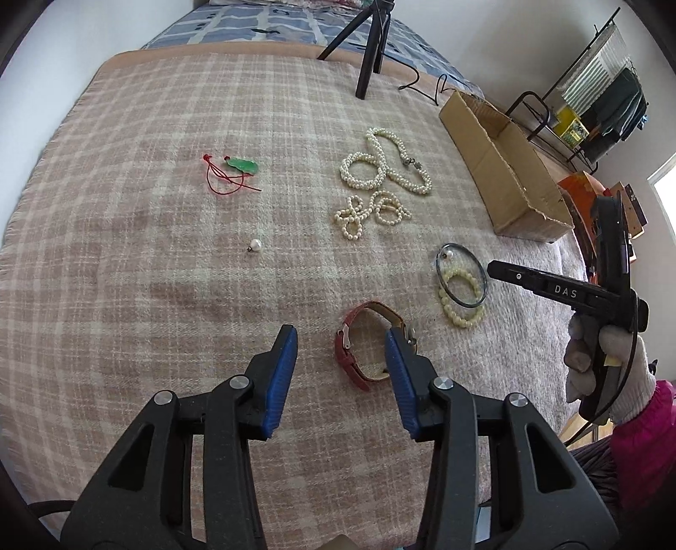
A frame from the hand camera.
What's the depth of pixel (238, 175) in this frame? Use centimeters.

Roughly 21.1 cm.

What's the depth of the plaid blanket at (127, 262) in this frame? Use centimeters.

Roughly 15.2 cm.

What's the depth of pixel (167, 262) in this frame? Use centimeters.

Roughly 16.5 cm.

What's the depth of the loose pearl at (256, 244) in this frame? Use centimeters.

Roughly 18.8 cm.

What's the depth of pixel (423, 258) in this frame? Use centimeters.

Roughly 23.4 cm.

